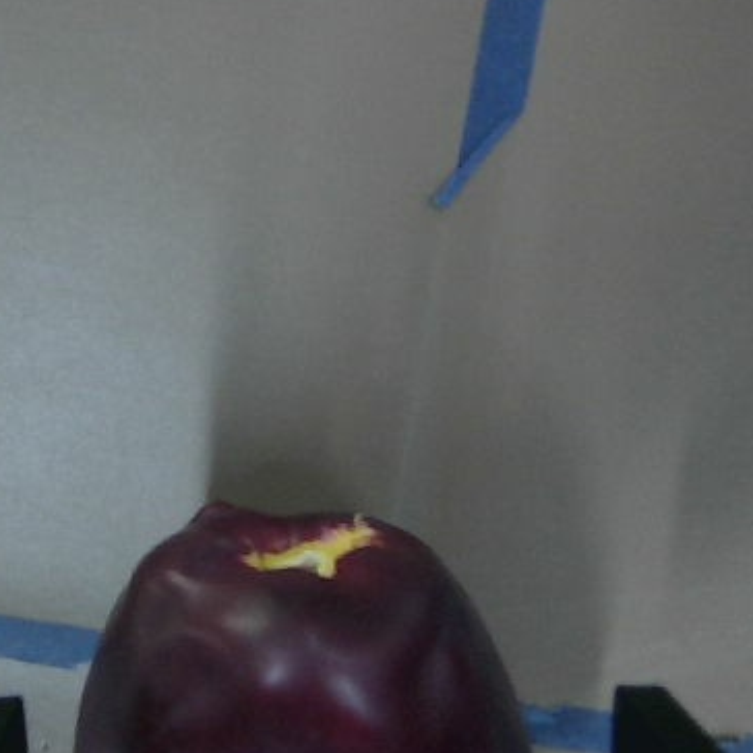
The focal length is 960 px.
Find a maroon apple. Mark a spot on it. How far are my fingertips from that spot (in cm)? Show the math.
Where the fingertips would meet: pixel (312, 712), depth ≈ 16.0 cm
Maroon apple: pixel (300, 696), depth ≈ 14.1 cm
Ahead = object depth − fingertip depth = 14.1 − 16.0 = -1.9 cm
Right of the fingertips ≈ -0.3 cm
Down from the fingertips ≈ -0.9 cm
Distance = √(ahead² + right² + down²) = √((-1.9)² + (-0.3)² + (-0.9)²) = 2.1 cm
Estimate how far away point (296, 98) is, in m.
0.17
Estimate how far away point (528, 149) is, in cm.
16.7
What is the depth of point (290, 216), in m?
0.17
